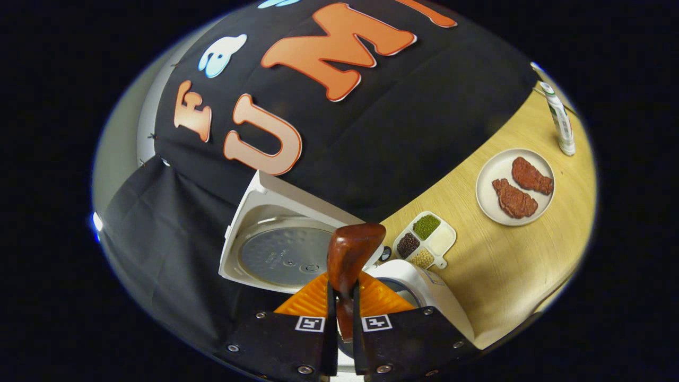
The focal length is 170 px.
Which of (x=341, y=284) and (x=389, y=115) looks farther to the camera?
(x=389, y=115)

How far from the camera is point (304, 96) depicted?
0.398 m

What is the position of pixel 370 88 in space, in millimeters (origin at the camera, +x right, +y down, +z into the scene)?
(78, -322, 371)

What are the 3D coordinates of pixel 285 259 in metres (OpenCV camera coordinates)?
(-0.081, 0.107, 0.219)

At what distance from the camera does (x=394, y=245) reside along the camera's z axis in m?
0.467

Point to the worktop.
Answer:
[509, 254]

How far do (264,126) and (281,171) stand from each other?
0.197 metres

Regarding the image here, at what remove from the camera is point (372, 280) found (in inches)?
4.47

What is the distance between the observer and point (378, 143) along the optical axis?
0.495 m

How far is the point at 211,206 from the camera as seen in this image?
0.669 meters

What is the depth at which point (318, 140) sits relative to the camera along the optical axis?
1.640 feet

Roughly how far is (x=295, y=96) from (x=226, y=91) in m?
0.277

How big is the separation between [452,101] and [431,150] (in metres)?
0.204

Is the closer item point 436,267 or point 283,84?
point 436,267

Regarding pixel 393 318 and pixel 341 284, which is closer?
pixel 393 318

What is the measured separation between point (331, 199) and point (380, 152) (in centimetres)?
28.3

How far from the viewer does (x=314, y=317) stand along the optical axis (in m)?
0.067

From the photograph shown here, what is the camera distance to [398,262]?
23.7 centimetres
